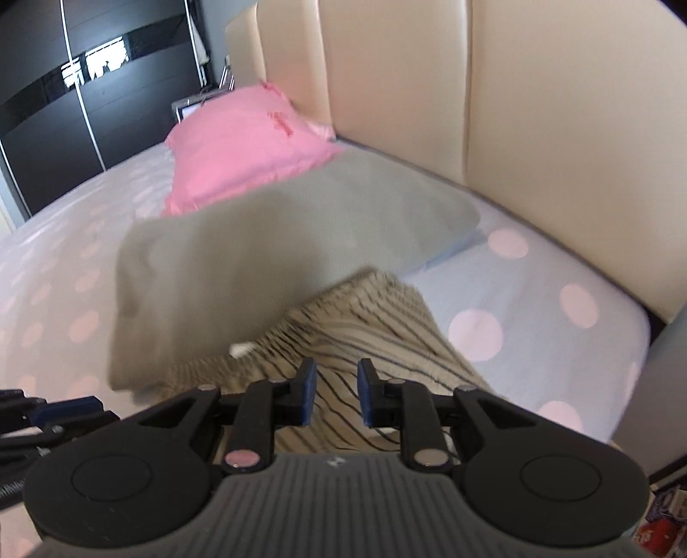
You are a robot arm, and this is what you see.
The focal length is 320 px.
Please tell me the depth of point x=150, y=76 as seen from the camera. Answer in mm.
roughly 1624 millimetres
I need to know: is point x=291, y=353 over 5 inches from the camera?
yes
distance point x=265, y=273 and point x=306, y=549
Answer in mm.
roughly 349 millimetres
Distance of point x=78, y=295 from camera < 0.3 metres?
no
